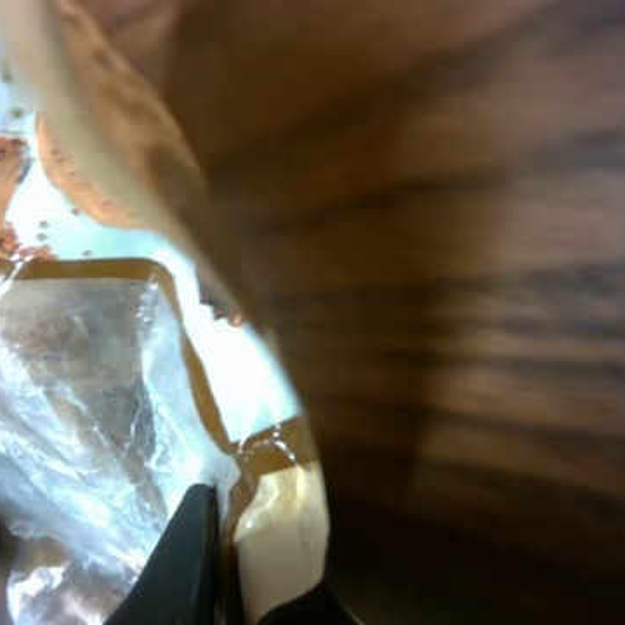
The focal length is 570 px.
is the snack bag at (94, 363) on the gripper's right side no
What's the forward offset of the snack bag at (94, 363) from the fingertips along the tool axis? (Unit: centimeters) 1.7
